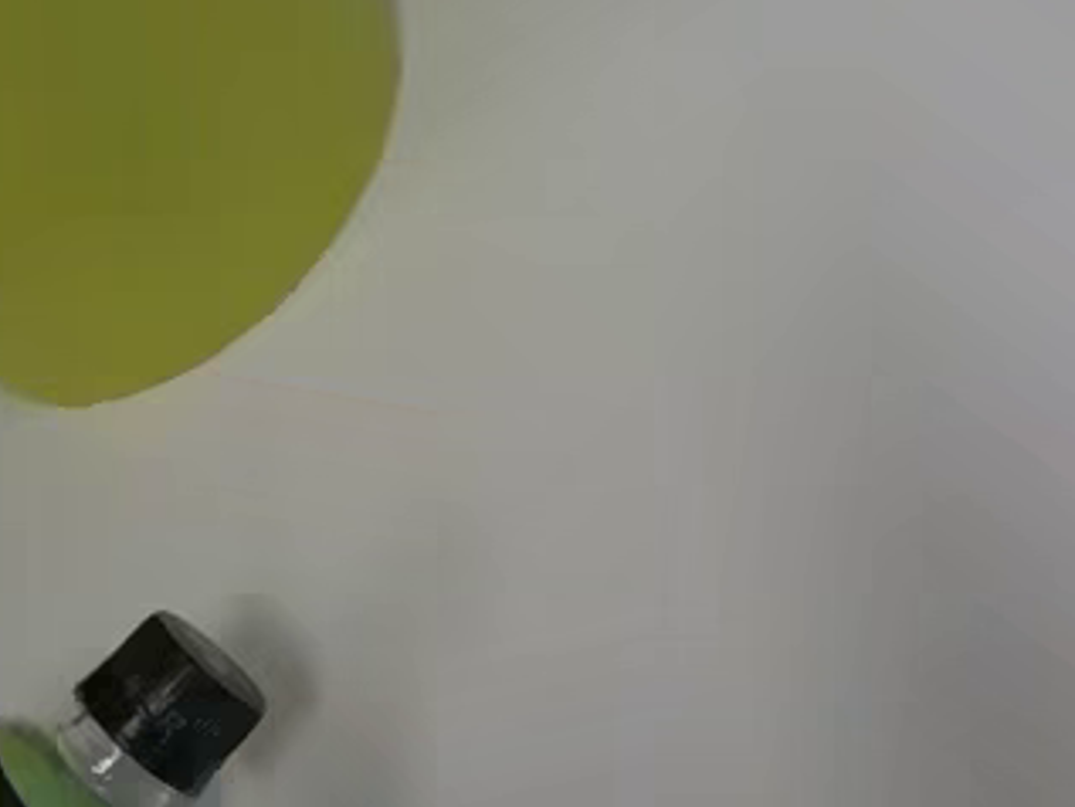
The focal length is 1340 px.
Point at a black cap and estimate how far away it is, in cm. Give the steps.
Position in the image: (178, 703)
Endpoints: (118, 652), (230, 751)
Size in the image = √((230 − 118)² + (751 − 652)²) = 149 px
Actual size ≈ 2.8 cm
Depth = focal length × actual size ÷ size in the image = 1340 × 2.8 ÷ 149 = 25.2 cm
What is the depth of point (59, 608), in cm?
32.9
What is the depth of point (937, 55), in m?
0.269
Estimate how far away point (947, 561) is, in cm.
23.0
